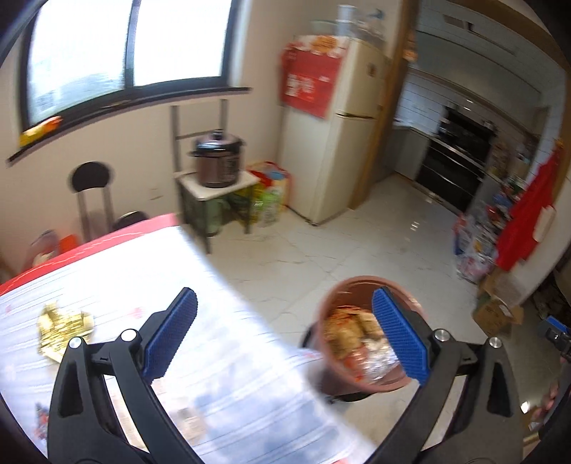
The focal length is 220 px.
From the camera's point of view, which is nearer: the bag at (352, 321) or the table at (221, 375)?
table
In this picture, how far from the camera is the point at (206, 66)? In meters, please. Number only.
1.08
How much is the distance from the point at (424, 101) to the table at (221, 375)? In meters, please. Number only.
3.69
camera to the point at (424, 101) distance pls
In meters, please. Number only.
2.38
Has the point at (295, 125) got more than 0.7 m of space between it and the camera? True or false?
True.
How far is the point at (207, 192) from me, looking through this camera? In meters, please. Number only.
1.09
